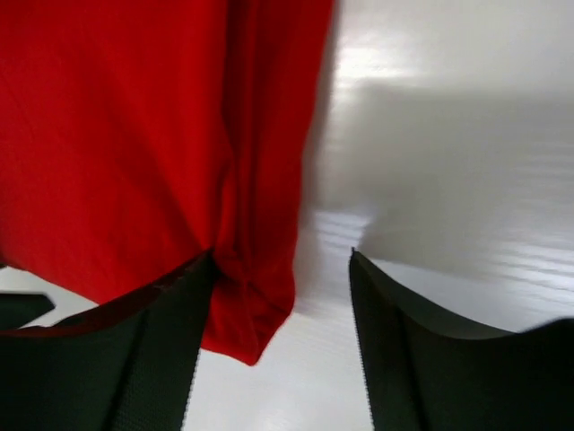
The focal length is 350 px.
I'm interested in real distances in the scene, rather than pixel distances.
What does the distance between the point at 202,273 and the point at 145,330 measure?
0.158 feet

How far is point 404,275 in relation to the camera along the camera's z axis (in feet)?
0.482

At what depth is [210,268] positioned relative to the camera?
0.143 metres

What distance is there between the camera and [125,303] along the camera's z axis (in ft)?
0.291

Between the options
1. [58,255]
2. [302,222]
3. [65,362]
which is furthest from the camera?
[58,255]

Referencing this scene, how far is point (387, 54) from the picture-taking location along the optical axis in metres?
0.116

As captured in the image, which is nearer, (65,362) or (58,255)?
(65,362)

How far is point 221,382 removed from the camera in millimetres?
238

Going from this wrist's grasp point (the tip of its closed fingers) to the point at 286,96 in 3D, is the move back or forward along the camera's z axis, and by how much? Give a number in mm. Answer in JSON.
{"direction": "back", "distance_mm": 22}

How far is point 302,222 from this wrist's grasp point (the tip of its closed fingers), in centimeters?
1.9

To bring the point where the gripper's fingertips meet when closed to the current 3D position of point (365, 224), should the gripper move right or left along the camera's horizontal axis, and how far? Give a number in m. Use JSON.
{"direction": "right", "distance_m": 0.035}

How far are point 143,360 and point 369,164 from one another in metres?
0.098

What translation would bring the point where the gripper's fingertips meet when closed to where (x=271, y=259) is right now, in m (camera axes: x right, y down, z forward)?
(-0.004, 0.001, 0.002)

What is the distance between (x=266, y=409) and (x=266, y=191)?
0.540ft

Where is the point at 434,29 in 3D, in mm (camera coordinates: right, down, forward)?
(43, -56, 107)

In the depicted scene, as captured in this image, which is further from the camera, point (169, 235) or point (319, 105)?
point (169, 235)

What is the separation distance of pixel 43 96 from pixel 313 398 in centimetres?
21.8

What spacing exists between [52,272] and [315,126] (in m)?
0.200

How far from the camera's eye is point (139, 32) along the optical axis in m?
0.137

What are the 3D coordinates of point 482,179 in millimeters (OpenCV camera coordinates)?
(64, -12, 119)

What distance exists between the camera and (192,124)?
13.3 cm

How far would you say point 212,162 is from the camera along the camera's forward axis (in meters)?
0.134

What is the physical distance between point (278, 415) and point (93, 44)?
231mm

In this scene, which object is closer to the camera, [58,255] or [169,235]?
[169,235]

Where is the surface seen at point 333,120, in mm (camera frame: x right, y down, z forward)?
(14, -35, 132)

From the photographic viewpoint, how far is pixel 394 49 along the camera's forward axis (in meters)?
0.114

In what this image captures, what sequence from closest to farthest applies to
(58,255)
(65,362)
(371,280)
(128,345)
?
(65,362)
(128,345)
(371,280)
(58,255)
